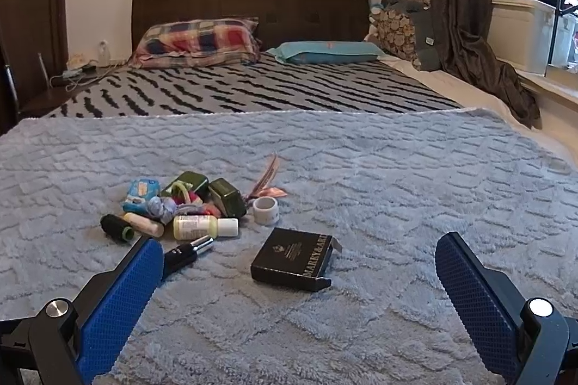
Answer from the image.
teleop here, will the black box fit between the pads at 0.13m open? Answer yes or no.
yes
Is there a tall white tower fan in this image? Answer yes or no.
no
